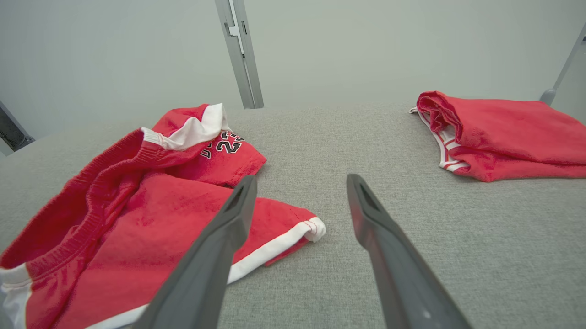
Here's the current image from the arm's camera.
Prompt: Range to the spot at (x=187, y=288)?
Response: 5.8 cm.

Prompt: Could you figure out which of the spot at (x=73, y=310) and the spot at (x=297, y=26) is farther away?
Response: The spot at (x=297, y=26).

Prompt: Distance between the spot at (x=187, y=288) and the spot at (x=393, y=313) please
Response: 5.6 cm.

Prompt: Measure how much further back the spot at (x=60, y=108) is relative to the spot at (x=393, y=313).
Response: 78.5 cm.

